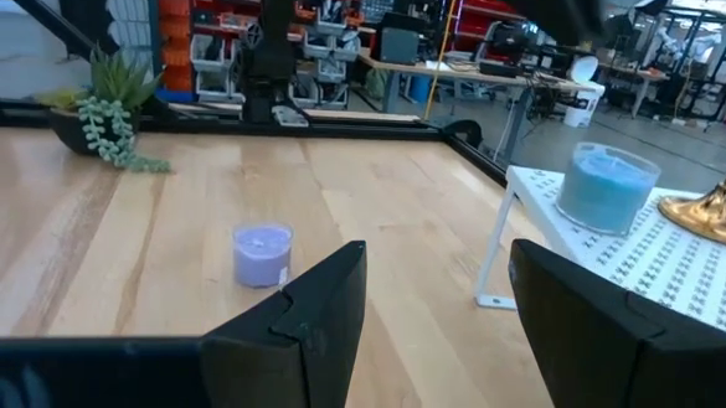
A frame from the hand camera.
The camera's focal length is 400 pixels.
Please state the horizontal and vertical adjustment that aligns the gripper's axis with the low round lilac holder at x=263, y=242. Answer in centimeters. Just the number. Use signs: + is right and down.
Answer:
(-13.1, 11.4)
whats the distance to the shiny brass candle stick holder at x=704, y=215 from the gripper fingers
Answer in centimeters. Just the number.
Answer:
26.6
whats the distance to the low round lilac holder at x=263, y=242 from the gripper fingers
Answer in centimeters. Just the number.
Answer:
27.7
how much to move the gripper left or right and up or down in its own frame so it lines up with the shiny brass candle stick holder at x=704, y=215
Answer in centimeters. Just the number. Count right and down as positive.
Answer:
(20.4, 6.1)
